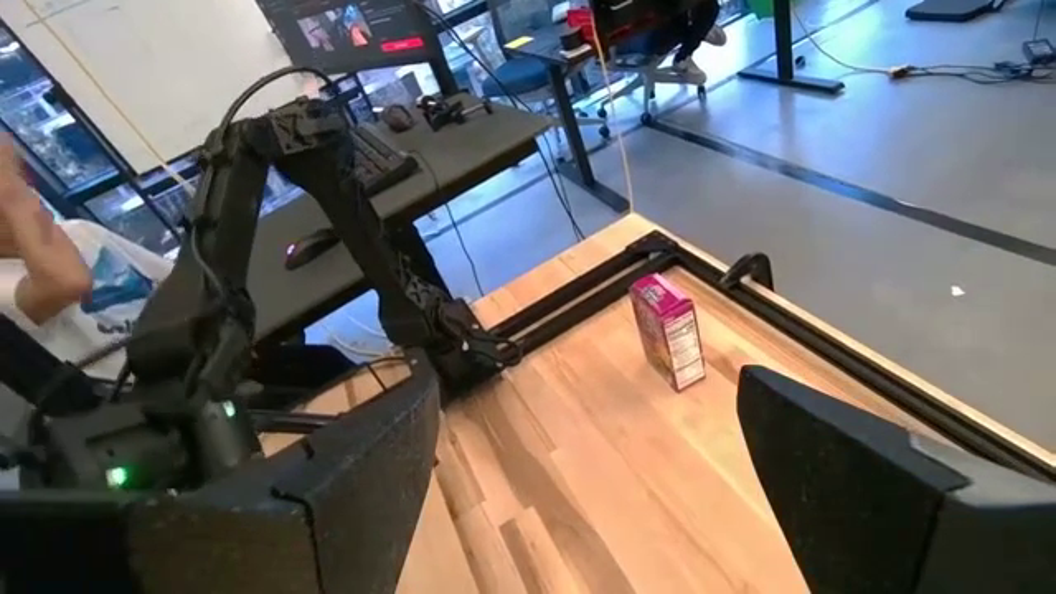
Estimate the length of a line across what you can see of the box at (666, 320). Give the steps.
Physical span ≈ 14.2 cm
Endpoints: (655, 275), (684, 388)
Apparent span = √((684 - 655)² + (388 - 275)²) = 117 px
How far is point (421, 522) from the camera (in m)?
0.568
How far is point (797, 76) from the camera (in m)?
3.243
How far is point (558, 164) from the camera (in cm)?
339.4
